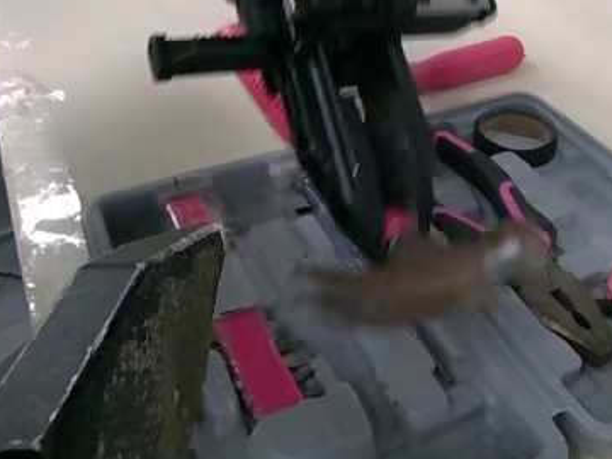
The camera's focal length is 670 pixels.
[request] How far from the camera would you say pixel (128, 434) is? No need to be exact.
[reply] Approx. 7 centimeters
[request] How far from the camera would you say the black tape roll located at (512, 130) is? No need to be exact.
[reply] Approx. 34 centimeters
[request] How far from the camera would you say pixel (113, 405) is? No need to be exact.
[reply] Approx. 7 centimeters
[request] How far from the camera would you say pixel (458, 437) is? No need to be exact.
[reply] Approx. 21 centimeters
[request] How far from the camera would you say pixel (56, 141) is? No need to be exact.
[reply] Approx. 38 centimeters
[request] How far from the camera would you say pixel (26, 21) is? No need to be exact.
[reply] Approx. 50 centimeters
